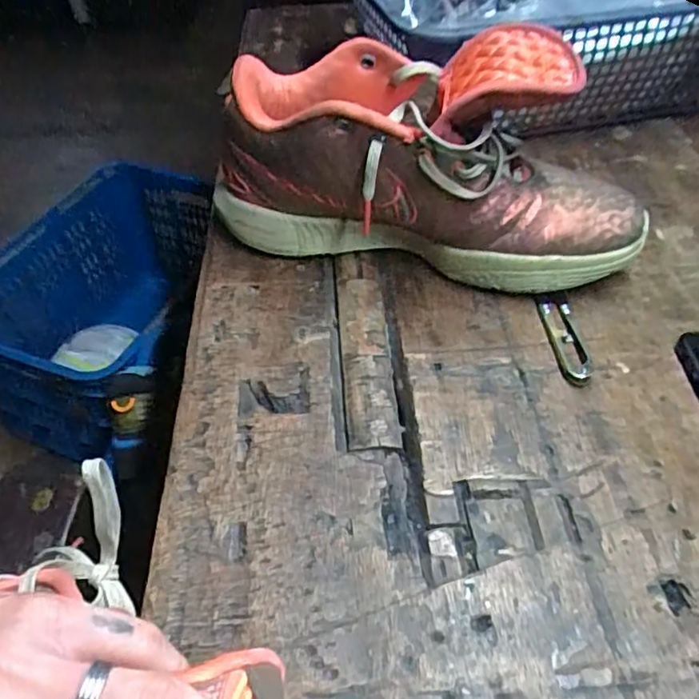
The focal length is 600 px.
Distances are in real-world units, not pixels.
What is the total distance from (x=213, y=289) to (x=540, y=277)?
0.756 ft

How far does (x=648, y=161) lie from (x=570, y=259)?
23.9cm

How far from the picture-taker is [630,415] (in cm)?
36.3

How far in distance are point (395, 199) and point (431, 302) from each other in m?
0.079

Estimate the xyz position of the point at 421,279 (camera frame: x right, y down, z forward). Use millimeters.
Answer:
(53, -52, 447)

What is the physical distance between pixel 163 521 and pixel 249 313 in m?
0.160

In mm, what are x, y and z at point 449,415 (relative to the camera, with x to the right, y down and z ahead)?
(60, 39, 358)

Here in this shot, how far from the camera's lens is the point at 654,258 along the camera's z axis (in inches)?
18.21

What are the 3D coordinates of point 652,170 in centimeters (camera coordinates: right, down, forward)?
(27.9, -16.5, 55.4)

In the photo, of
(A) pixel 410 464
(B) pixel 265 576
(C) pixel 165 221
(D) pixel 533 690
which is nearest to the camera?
(D) pixel 533 690

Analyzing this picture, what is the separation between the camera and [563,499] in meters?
0.323

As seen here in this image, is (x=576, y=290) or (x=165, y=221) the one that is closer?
(x=576, y=290)

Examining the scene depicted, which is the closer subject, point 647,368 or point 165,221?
point 647,368

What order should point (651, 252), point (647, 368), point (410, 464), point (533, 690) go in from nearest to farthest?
point (533, 690) < point (410, 464) < point (647, 368) < point (651, 252)

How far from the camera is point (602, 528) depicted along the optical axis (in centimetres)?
31.1

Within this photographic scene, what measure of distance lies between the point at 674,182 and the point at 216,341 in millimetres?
429

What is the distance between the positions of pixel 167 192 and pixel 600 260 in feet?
3.598

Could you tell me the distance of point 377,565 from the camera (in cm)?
29.7

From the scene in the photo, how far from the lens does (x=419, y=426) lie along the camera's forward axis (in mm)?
353

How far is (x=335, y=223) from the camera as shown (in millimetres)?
439

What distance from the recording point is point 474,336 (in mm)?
407

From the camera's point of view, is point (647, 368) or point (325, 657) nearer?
point (325, 657)

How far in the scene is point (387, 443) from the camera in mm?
347
